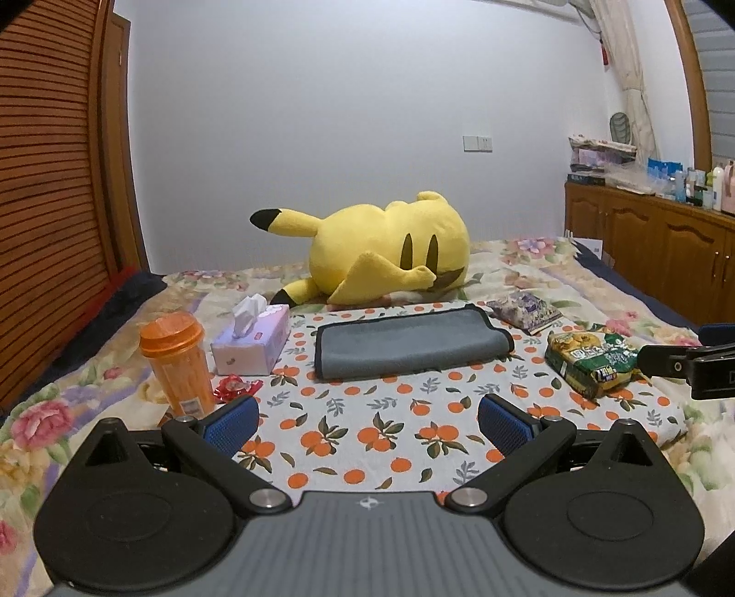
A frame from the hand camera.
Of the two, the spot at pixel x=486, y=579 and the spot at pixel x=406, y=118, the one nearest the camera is the spot at pixel x=486, y=579.
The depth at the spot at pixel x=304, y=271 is 106 cm.
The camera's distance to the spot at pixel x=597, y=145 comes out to 140 cm.
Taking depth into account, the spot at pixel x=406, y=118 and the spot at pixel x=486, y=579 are 192 cm apart.
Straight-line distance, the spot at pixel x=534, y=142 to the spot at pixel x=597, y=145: 39 cm.
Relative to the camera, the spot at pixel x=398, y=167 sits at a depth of 170 cm.
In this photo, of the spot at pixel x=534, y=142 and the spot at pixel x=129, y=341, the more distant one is the spot at pixel x=534, y=142.
